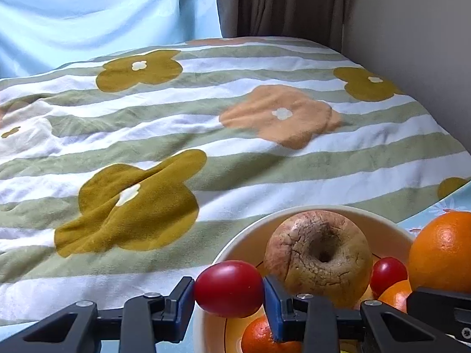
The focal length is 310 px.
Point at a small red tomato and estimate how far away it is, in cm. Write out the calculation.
Location: (228, 288)
Edges: (228, 260), (228, 317)
Size in pixels = 317 − 260 = 57 px
True size ≈ 2.7 cm
Distance = focal length × true size ÷ size in pixels = 310 × 2.7 ÷ 57 = 14.7 cm
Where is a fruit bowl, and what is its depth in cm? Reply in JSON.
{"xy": [217, 337], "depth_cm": 18.9}
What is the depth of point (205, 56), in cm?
88.1
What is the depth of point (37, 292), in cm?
39.4
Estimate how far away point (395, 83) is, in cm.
98.0
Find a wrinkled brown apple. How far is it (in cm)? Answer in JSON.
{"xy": [318, 252], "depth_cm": 18.2}
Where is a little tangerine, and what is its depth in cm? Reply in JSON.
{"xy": [260, 350], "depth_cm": 17.2}
